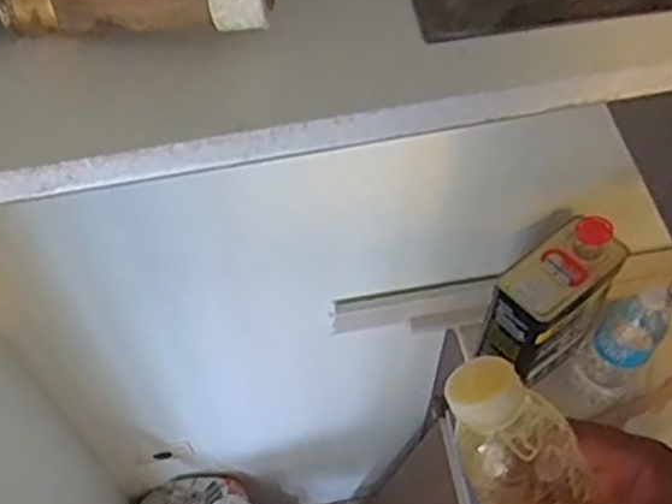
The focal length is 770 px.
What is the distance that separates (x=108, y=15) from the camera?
0.363 m

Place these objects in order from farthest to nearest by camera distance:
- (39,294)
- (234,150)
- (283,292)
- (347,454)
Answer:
(347,454) > (283,292) > (39,294) > (234,150)

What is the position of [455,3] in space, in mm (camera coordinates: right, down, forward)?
(56, -116, 397)

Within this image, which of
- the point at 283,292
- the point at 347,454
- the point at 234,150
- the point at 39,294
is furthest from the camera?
the point at 347,454

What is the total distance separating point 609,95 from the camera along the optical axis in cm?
38.0

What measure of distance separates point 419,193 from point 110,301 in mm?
462

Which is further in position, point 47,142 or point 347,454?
point 347,454

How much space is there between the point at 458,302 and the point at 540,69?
0.824 m

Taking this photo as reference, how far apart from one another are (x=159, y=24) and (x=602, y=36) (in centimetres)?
19.9

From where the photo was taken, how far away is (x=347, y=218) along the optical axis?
3.530 ft

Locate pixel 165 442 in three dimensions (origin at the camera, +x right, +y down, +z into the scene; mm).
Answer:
(-341, 380, 1478)

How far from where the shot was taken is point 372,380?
4.632 feet

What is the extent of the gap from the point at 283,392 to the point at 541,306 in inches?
23.54

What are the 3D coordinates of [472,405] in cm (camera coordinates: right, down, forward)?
(5.7, 6.5, 32.0)

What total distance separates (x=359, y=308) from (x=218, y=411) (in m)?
0.406

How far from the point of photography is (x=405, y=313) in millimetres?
1222

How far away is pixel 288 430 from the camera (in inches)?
61.22

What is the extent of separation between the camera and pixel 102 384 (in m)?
1.256

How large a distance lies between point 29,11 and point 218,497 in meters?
1.407

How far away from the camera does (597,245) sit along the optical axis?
1010mm

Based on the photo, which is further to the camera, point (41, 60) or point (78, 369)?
point (78, 369)

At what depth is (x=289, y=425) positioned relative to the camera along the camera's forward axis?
5.028 ft
